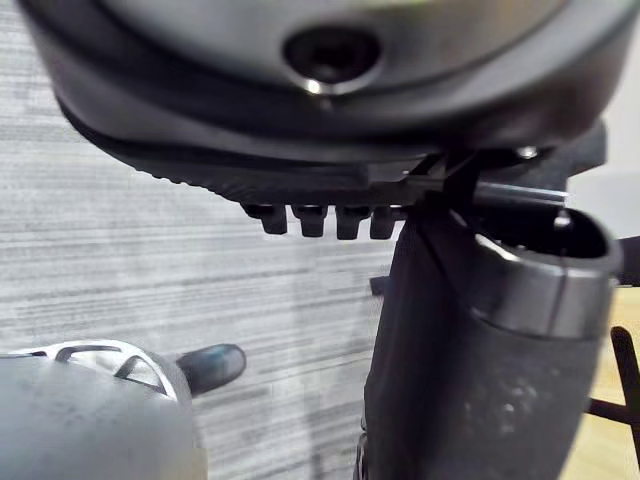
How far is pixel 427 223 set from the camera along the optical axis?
63 millimetres

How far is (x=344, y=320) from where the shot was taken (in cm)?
65.9

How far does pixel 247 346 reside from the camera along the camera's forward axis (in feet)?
1.944

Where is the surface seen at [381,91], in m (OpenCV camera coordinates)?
(0.007, -0.025, 0.046)

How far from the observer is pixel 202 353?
19.98 inches

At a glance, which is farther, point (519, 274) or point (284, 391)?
point (284, 391)

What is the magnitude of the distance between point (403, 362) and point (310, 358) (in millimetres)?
596

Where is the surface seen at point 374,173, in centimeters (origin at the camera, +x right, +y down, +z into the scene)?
(0.9, -1.7, 6.3)

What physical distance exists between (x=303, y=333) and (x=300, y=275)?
12.2cm

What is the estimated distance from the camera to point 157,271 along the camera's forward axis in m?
0.568

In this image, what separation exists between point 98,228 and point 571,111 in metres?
0.689

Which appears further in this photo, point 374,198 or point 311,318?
point 311,318

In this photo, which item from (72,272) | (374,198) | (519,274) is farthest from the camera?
(72,272)

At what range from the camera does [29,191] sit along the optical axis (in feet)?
1.729

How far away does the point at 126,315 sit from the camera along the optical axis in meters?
0.546

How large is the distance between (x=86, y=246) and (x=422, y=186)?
26.24 inches

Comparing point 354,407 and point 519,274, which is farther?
point 354,407

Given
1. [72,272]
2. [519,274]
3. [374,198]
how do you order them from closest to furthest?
1. [519,274]
2. [374,198]
3. [72,272]

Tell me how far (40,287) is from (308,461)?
0.587 m

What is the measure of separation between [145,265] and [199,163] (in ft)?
1.962

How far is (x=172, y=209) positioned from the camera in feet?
1.928

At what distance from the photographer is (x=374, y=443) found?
0.257ft

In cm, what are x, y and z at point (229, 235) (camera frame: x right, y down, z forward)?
(-21.2, -4.2, 61.0)
